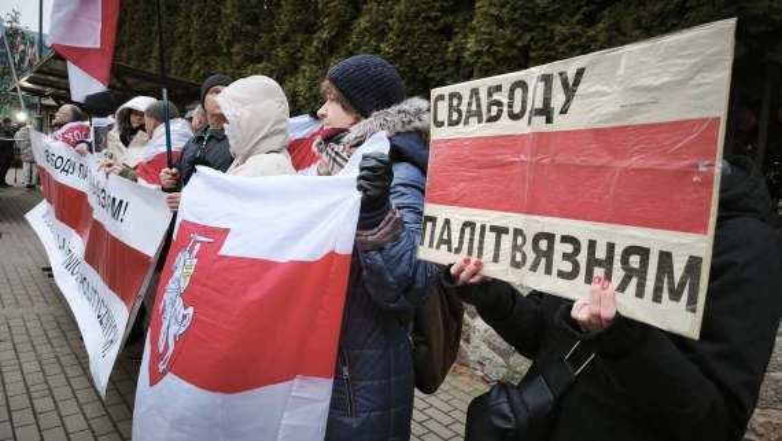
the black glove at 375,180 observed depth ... 5.6ft
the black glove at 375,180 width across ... 0.3ft
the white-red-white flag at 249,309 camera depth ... 6.1ft
